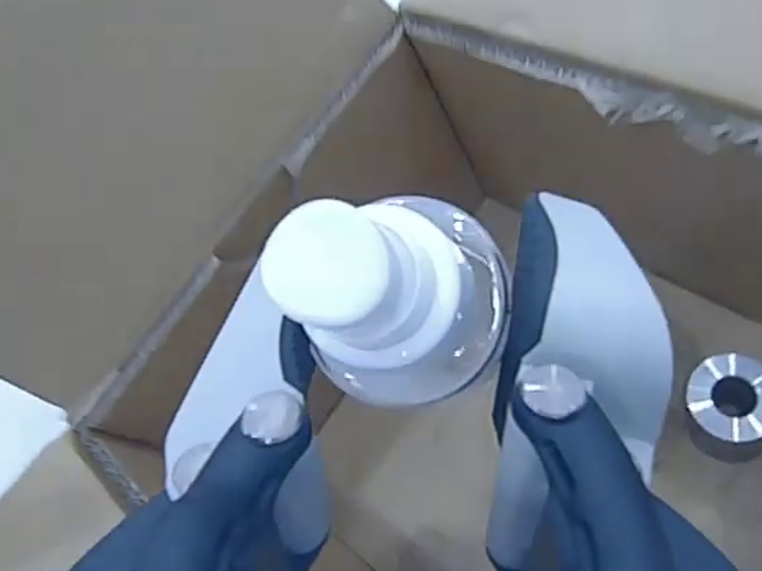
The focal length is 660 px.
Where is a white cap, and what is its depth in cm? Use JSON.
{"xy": [372, 282], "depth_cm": 8.9}
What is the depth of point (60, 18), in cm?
24.5
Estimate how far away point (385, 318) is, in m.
0.094
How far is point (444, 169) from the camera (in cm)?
37.8
